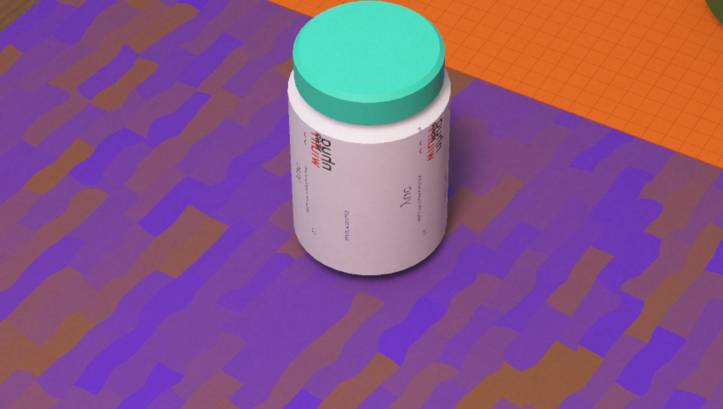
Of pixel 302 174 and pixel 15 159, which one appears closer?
pixel 302 174

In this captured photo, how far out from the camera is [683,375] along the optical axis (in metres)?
0.802

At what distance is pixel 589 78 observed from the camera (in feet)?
3.004

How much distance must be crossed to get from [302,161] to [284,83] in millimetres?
117

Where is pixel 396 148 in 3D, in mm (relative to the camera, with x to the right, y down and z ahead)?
(13, -20, 784)

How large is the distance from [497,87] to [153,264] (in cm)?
17.3

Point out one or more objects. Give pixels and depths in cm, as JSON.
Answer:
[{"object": "jar", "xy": [369, 137], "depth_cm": 77.9}]

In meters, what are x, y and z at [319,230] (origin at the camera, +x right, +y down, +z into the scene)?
(-0.016, 0.010, 0.822)

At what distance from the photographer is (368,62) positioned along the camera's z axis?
0.780 metres

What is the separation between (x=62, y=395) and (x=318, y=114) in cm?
14.1

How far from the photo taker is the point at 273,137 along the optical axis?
35.15 inches

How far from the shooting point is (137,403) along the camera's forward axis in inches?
31.27

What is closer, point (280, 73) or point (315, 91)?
point (315, 91)

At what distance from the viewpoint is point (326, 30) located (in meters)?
0.793

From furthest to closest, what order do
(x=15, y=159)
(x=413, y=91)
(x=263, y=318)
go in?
(x=15, y=159)
(x=263, y=318)
(x=413, y=91)

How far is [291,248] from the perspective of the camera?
84.9 centimetres

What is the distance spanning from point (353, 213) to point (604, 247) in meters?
0.108

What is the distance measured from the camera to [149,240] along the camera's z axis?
85.2 cm
